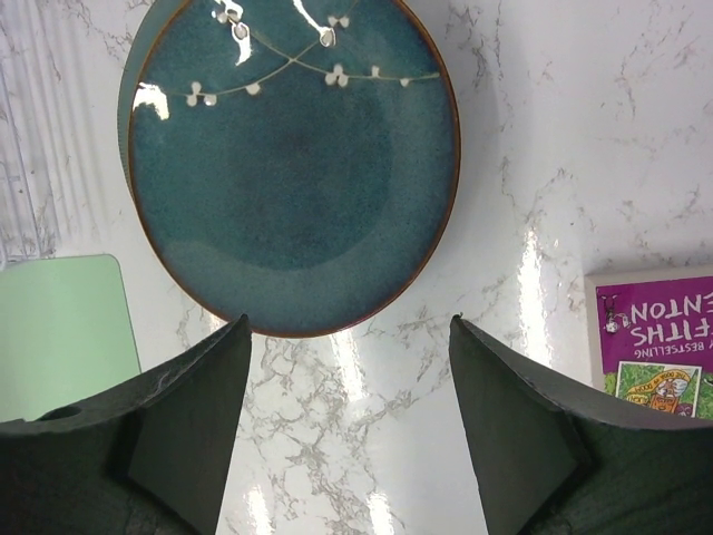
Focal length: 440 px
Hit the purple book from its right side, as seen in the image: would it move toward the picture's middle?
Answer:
Yes.
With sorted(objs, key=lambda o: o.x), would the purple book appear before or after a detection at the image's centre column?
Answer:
After.
